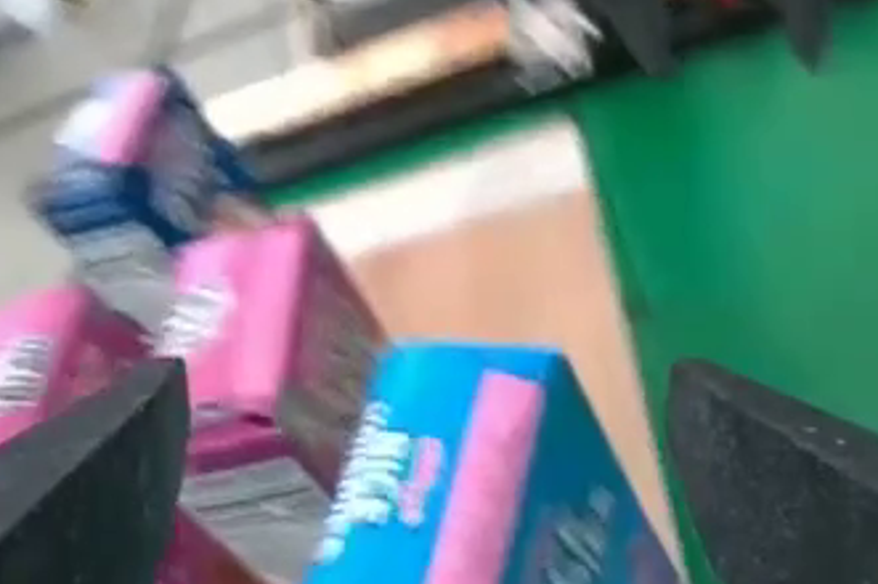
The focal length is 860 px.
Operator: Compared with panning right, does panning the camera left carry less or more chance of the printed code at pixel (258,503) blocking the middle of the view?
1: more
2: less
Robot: 1
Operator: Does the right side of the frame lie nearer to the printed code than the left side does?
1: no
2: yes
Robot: 1
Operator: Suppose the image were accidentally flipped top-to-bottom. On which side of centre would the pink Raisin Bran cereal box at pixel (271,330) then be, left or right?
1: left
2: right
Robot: 1
